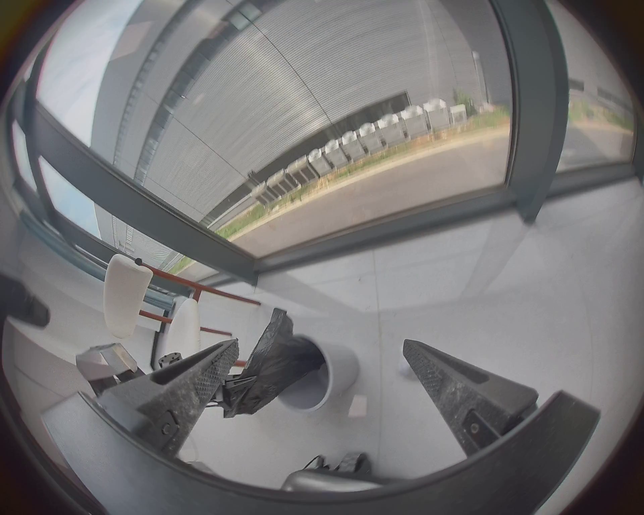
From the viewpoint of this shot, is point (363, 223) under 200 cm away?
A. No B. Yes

B

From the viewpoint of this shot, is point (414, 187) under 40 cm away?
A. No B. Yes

A

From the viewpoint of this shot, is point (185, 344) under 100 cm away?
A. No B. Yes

B

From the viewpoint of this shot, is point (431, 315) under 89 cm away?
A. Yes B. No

A

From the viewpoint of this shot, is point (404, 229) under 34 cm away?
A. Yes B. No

B

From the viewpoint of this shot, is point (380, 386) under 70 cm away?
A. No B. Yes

B

